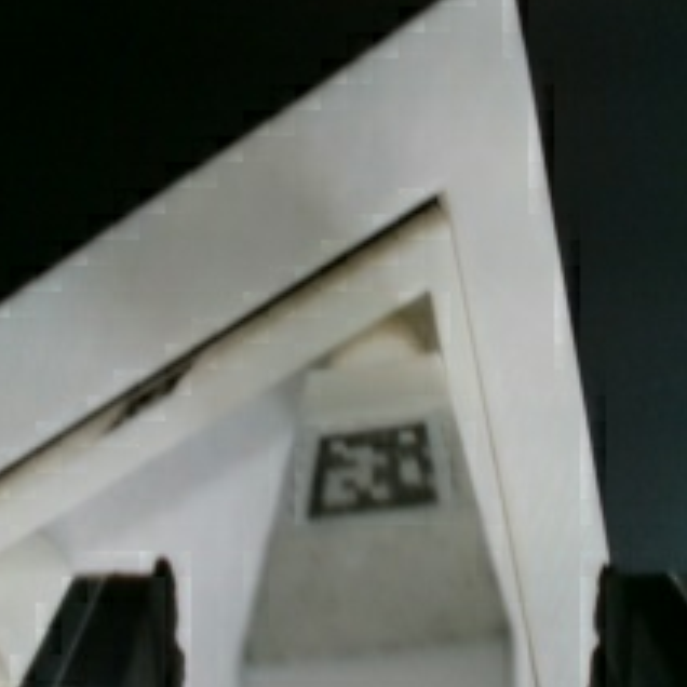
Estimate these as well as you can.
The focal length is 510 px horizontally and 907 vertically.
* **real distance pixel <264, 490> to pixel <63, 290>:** 6.1 cm.
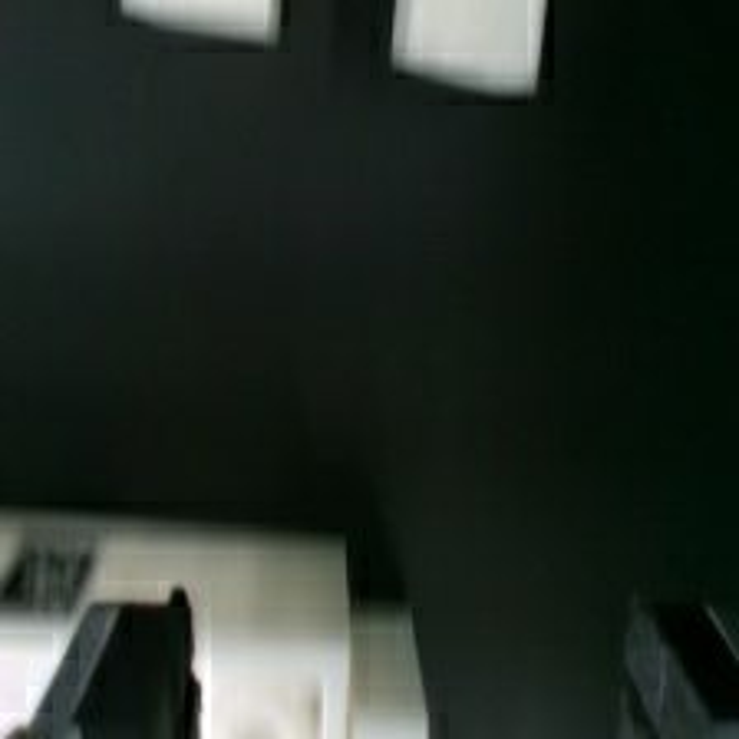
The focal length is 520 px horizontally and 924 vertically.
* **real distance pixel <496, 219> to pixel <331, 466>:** 6.5 cm.
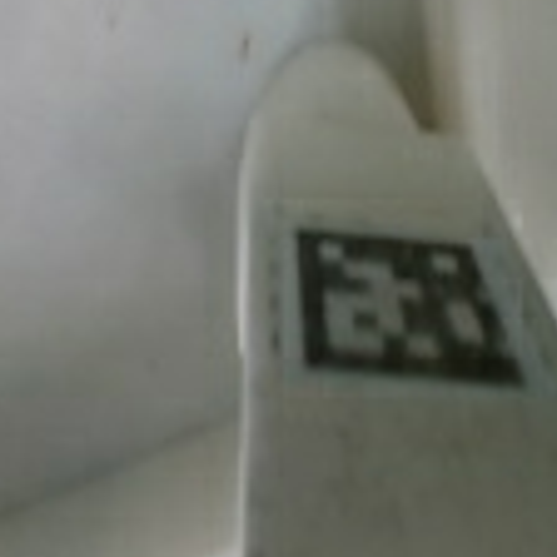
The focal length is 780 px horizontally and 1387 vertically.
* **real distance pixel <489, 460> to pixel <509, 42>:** 5.4 cm.
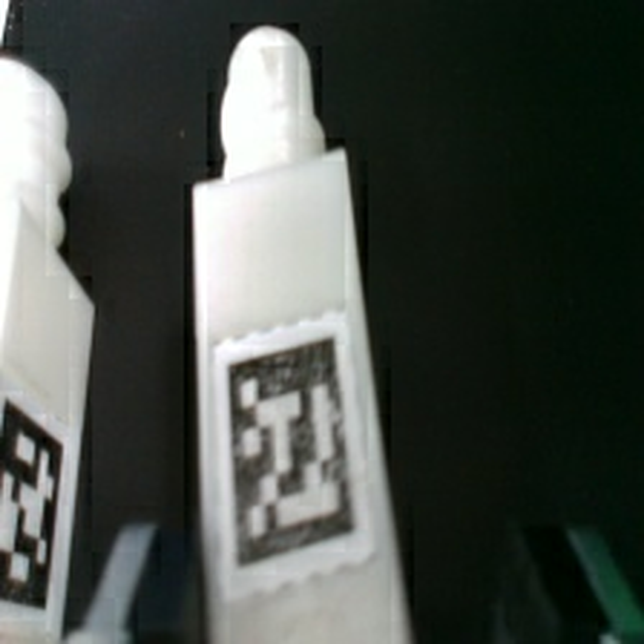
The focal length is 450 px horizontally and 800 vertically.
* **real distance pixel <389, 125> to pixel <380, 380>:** 4.3 cm.
